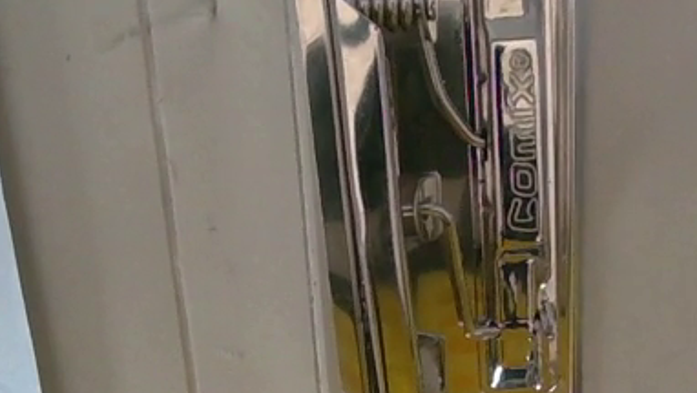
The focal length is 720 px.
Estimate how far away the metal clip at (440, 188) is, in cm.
9.8
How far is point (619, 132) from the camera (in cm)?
9.7
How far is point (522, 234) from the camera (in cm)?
9.5
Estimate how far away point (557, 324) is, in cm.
9.9
